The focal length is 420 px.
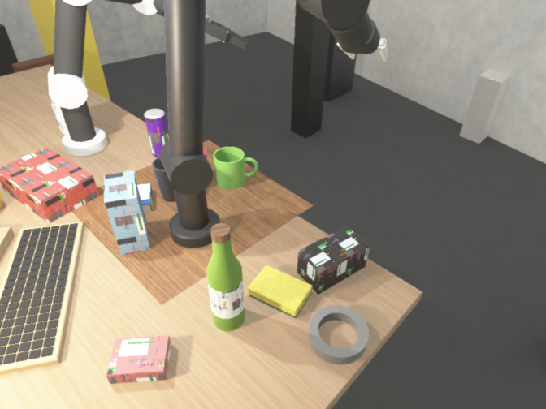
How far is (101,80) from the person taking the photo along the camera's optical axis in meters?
2.371

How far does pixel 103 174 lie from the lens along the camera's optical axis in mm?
1172

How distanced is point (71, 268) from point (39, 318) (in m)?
0.124

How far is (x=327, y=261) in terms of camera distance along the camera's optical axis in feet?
2.736

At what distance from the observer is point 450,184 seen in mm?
2614

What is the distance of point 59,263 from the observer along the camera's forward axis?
0.900 metres

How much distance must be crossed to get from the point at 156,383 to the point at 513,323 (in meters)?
1.699

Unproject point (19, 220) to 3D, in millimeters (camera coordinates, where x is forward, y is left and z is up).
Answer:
(1027, 588, -37)

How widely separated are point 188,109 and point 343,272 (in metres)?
0.441

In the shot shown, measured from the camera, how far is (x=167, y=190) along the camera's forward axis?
3.452ft

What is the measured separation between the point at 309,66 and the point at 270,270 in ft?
6.900

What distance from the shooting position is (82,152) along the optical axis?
1.223 meters

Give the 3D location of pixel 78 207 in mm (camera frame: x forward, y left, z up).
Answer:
(1061, 471, -7)

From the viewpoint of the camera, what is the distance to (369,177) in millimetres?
2667

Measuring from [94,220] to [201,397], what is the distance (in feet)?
1.732

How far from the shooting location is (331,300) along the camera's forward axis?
845mm

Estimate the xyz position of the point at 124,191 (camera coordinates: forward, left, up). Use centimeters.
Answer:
(87.1, 29.6, 2.5)
